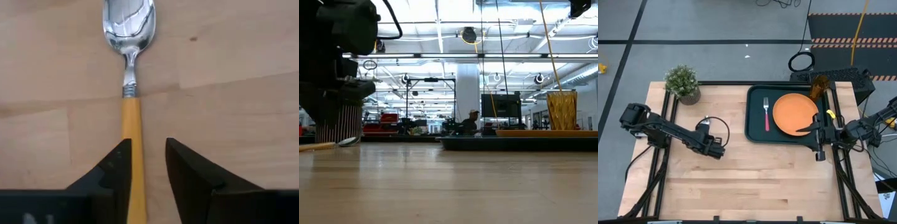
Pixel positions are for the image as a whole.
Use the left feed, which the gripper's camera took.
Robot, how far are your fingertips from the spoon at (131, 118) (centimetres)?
2.5
